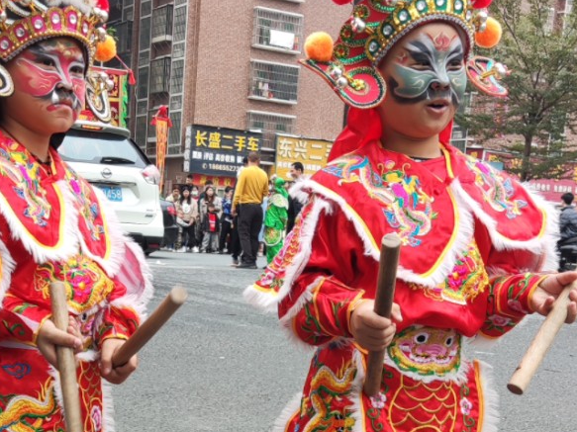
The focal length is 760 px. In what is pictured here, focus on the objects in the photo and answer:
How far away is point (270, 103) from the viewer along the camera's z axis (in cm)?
2482

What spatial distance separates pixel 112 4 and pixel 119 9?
515 millimetres

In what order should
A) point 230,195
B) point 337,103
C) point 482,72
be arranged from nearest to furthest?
point 482,72 < point 230,195 < point 337,103

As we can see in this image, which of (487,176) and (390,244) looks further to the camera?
(487,176)

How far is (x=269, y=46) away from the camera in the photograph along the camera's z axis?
24.7m

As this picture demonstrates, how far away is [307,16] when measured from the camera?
25263 mm

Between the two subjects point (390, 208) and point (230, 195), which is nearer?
point (390, 208)

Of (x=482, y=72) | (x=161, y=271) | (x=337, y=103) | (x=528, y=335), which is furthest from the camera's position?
(x=337, y=103)

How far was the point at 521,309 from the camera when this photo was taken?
75.9 inches

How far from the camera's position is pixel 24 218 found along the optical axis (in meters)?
1.74

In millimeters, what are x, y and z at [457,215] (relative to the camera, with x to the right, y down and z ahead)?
(421, -4, 1953)

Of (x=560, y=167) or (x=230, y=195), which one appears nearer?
(x=230, y=195)

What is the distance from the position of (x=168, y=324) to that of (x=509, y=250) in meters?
4.29

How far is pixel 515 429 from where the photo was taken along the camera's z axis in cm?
417

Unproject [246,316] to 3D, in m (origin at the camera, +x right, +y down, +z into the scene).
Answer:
(-0.36, 0.87, 6.58)

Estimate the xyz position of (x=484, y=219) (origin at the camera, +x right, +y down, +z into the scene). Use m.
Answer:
(0.49, 0.01, 1.97)

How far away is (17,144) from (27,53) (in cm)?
24

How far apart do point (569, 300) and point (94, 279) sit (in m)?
1.10

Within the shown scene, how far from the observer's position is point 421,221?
6.26 ft

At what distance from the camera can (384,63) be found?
79.7 inches

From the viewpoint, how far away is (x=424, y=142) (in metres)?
2.05

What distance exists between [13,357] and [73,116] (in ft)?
2.10

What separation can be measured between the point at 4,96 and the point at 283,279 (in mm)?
830
